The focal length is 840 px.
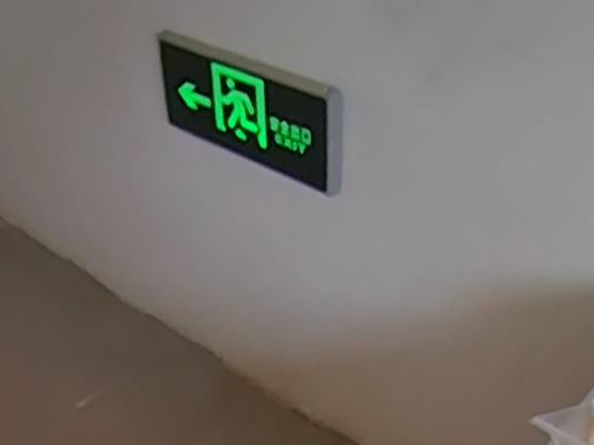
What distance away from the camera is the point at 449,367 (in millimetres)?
1225

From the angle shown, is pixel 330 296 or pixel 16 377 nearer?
pixel 330 296

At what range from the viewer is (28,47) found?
1115mm

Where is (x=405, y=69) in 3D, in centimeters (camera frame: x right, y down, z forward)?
(12.6, -17.8, 98.3)

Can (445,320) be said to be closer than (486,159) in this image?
No

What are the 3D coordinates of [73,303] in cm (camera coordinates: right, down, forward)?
(-41.6, 15.1, 154.9)

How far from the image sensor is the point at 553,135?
1.058m

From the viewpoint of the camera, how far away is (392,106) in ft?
3.311

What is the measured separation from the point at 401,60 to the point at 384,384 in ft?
1.669

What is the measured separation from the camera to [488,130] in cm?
104.2

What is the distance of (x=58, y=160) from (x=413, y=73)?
29.22 inches

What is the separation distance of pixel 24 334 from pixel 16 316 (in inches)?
1.65

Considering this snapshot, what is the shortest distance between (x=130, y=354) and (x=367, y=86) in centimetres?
72.7

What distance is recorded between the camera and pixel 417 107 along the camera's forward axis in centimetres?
100.9

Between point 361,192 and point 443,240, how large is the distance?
14.4cm

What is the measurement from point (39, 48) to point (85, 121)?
0.267m

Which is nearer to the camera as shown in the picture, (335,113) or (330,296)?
(335,113)

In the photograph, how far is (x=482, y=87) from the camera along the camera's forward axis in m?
1.002

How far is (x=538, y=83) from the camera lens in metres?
1.013

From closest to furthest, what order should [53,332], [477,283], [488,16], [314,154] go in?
[488,16] → [314,154] → [477,283] → [53,332]

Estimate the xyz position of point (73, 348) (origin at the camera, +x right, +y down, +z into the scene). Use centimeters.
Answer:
(-39.7, 22.4, 148.0)

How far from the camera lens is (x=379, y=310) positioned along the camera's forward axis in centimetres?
120.6

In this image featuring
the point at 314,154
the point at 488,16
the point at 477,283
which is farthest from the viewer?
the point at 477,283
